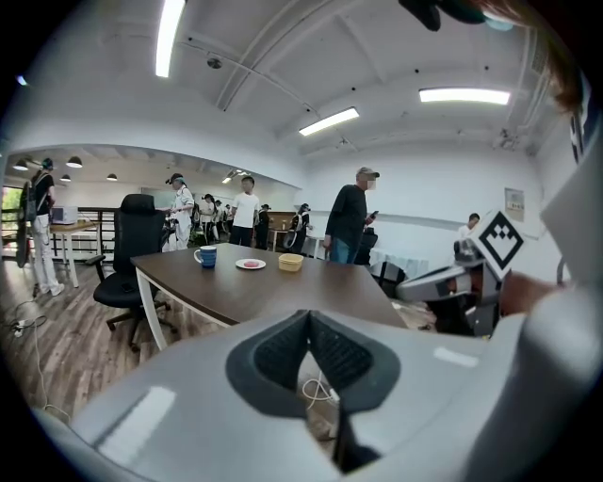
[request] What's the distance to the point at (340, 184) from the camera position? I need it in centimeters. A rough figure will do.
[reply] Its depth is about 355 centimeters.
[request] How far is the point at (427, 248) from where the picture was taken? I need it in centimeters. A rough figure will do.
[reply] The depth is 227 centimeters.
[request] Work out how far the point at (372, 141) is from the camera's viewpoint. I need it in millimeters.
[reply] Maybe 2732 millimeters.
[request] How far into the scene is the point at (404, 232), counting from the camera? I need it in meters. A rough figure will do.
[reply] 2.58 meters or so.
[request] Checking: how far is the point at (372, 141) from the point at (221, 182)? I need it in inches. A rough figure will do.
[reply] Around 228 inches.
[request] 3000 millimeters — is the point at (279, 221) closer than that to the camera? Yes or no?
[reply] no
